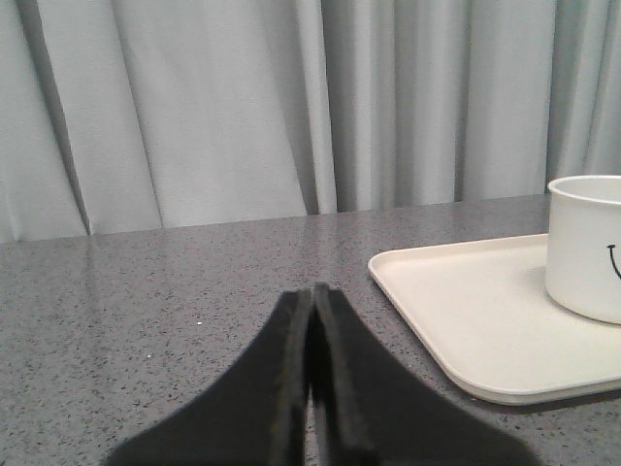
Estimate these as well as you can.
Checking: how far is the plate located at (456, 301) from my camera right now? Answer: 370 millimeters.
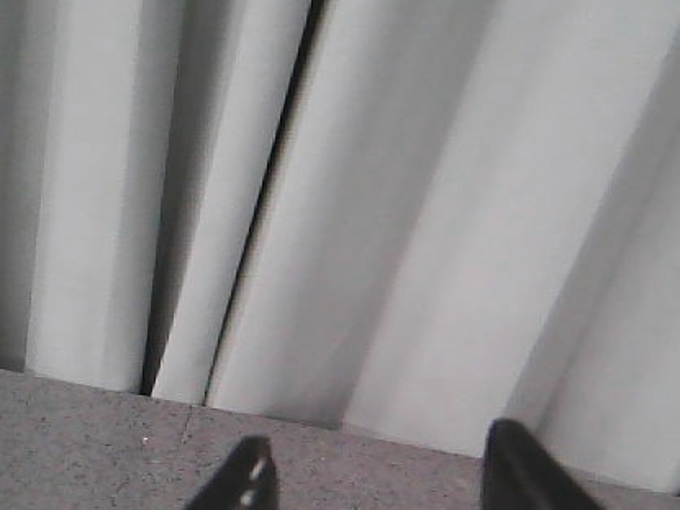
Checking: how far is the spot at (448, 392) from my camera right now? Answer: 655 millimeters.
